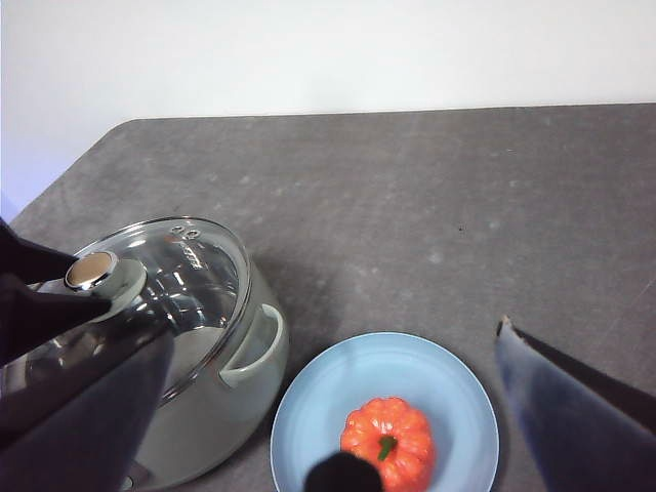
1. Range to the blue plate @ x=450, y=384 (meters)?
0.438
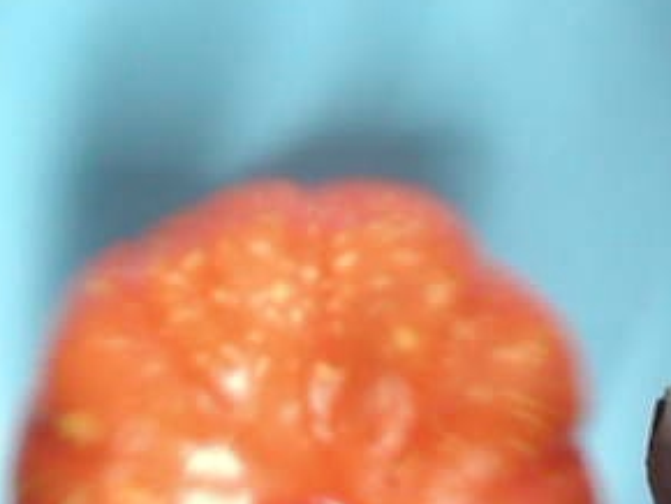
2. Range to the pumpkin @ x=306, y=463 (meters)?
0.129
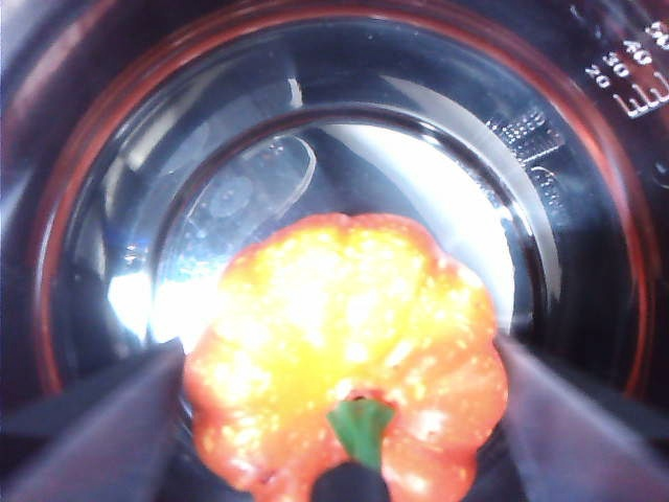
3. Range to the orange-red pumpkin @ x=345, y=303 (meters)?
0.100
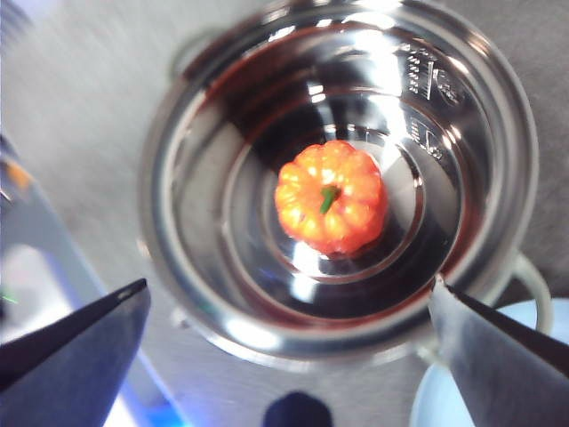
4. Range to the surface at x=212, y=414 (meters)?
0.345
